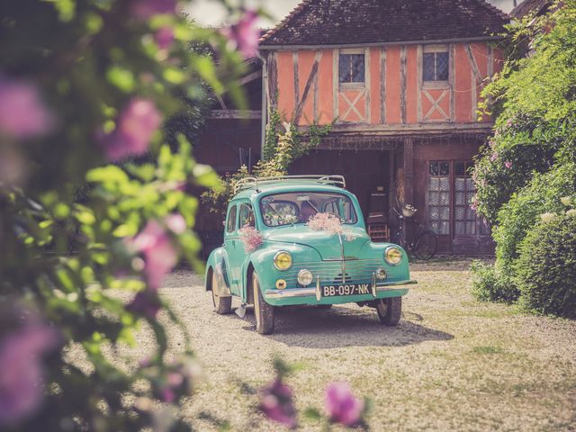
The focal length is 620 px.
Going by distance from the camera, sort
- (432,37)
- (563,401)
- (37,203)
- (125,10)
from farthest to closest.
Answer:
(432,37), (563,401), (37,203), (125,10)

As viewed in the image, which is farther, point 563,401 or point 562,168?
point 562,168

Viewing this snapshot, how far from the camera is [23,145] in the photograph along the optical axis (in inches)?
43.5

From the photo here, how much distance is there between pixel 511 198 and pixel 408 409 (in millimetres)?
6403

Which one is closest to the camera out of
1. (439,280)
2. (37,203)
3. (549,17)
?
(37,203)

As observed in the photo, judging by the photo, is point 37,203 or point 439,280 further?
point 439,280

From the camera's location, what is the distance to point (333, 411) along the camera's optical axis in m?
1.51

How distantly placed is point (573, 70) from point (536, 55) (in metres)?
1.24

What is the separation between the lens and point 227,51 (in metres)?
1.33

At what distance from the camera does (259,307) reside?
659cm

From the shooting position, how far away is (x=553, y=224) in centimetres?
715

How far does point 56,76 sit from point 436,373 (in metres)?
4.30

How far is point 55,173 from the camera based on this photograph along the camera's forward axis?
1163 mm

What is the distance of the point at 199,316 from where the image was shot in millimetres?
8117

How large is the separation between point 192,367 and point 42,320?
0.40 metres

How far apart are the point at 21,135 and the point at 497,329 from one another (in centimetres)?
624

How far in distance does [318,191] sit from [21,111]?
6.76 meters

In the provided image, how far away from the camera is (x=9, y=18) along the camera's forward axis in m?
1.42

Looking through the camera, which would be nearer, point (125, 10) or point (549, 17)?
point (125, 10)

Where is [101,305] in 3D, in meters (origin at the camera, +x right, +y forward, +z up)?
(-0.52, 1.71, -0.25)

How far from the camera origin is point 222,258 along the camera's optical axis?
816cm

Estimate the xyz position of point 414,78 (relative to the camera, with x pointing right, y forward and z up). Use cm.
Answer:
(327, 1592, 355)

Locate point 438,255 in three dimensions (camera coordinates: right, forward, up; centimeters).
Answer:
(399, 1630, -104)
